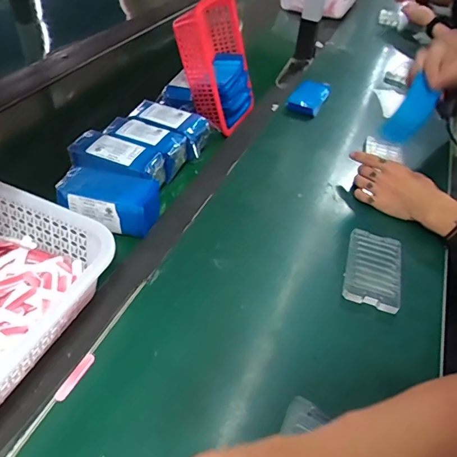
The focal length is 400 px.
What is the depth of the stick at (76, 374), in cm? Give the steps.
Endpoints: (93, 354), (55, 401)
Real span ≈ 5.9 cm
Span in the image = √((93 − 55)² + (401 − 354)²) = 60 px
Depth = focal length × real span / span in the image = 400 × 5.9 / 60 = 39.3 cm
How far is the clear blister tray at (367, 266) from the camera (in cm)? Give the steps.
Endpoints: (376, 234), (376, 309)
Real span ≈ 9.9 cm
Span in the image = 309 − 234 = 75 px
Depth = focal length × real span / span in the image = 400 × 9.9 / 75 = 52.8 cm
